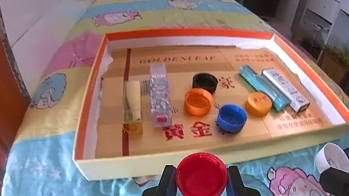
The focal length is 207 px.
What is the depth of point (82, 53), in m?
0.291
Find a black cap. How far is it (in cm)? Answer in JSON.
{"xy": [204, 82], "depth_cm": 24.3}
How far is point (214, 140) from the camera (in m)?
0.201
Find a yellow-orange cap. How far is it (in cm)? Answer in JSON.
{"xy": [259, 104], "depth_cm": 22.9}
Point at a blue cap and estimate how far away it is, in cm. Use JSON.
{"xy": [231, 118], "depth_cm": 21.6}
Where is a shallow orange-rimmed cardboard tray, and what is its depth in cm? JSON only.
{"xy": [153, 164], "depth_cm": 15.2}
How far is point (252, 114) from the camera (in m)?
0.233
